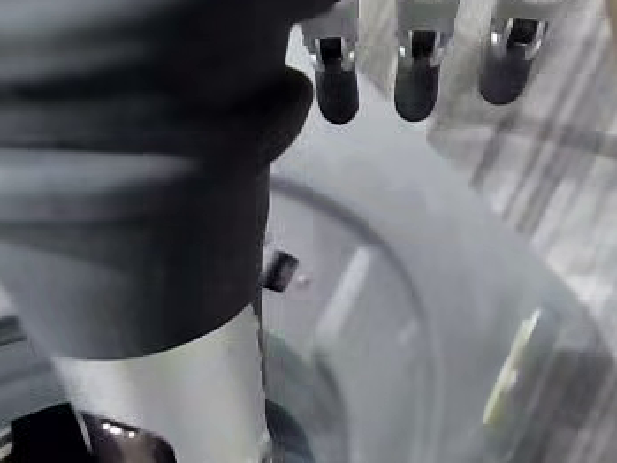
Who is nearer to the camera, the spot at <501, 366> or the spot at <434, 347>?
Answer:
the spot at <434, 347>
How far from the camera would you say the spot at <156, 354> is?
Answer:
around 59 mm
distance from camera to the spot at <280, 380>?
Answer:
around 247 mm
what depth is the spot at <442, 230> at
Answer:
around 296 mm
Can you measure the spot at <434, 347> to the spot at <442, 230>?
Answer:
around 81 mm
